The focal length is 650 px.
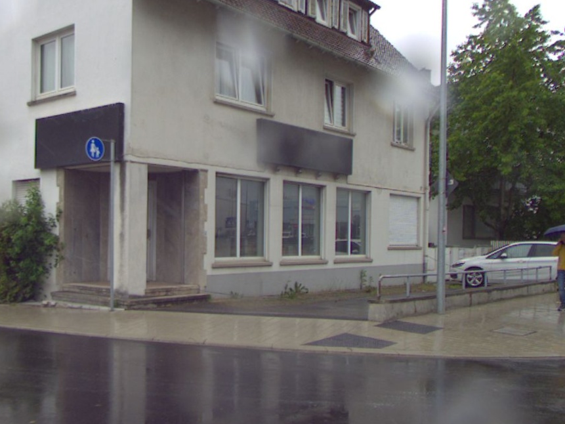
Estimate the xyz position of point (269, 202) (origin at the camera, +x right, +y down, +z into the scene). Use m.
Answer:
(-0.37, -0.22, 16.54)

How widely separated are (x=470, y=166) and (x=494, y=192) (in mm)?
5261

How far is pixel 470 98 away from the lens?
29782 mm

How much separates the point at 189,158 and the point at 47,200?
337 cm

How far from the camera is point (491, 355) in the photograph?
986 centimetres

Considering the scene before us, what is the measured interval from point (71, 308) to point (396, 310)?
6206 millimetres

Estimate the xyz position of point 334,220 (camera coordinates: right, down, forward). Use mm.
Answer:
(1365, 251, 19002)

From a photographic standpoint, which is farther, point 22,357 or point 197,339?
point 22,357

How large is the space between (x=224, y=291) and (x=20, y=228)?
478 centimetres

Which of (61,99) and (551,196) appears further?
(551,196)

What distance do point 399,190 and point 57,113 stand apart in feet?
40.2

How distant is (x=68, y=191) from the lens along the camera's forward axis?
1369cm

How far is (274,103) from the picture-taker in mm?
16646

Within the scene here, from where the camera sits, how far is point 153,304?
12.5 meters

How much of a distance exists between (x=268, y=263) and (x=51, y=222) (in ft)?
17.9

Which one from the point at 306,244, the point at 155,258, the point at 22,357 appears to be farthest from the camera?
the point at 306,244

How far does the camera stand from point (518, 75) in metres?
29.0

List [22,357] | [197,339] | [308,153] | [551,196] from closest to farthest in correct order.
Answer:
1. [197,339]
2. [22,357]
3. [308,153]
4. [551,196]

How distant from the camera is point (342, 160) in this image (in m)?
19.2

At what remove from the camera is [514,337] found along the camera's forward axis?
444 inches

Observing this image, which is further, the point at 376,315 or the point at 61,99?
the point at 61,99

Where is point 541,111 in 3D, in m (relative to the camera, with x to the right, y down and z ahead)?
(9.78, -3.71, 28.32)

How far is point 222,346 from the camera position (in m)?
9.24
